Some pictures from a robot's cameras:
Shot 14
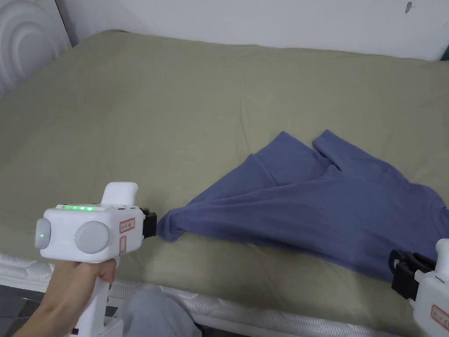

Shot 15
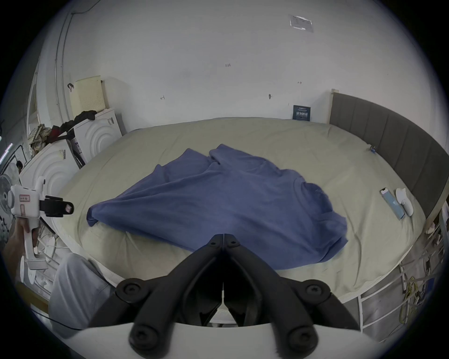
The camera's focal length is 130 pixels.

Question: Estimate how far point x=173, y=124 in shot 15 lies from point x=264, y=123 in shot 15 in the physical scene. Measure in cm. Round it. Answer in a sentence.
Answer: A straight line from point x=264, y=123 in shot 15 to point x=173, y=124 in shot 15 would be 74 centimetres long.

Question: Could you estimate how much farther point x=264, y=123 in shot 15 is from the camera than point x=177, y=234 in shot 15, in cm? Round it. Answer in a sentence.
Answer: From the camera, point x=264, y=123 in shot 15 is more distant than point x=177, y=234 in shot 15 by 59 centimetres.

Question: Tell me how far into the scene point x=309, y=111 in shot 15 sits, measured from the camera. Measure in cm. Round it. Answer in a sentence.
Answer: Along the camera's viewing axis, point x=309, y=111 in shot 15 is 96 centimetres out.

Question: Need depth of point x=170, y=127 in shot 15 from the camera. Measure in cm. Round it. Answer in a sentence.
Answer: The camera sees point x=170, y=127 in shot 15 at a depth of 95 centimetres.

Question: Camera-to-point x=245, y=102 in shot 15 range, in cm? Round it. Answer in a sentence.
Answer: The picture puts point x=245, y=102 in shot 15 at a depth of 101 centimetres.

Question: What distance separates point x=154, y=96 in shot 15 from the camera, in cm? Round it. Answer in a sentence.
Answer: In camera coordinates, point x=154, y=96 in shot 15 has a depth of 102 centimetres.

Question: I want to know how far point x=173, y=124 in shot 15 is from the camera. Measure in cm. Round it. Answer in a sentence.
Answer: The distance from the camera to point x=173, y=124 in shot 15 is 101 centimetres.

